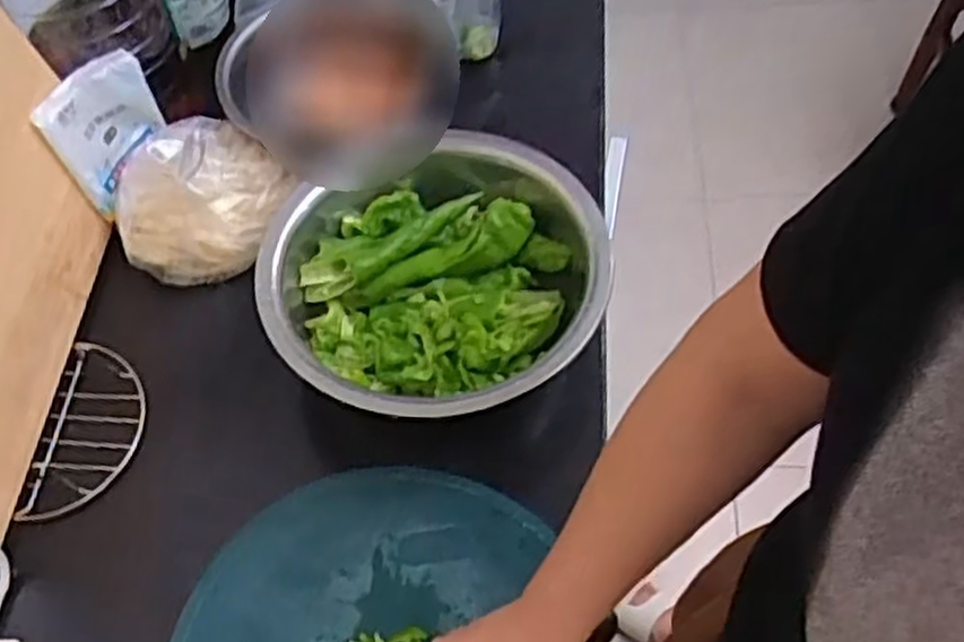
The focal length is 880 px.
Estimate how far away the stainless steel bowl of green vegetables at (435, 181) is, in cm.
75.2
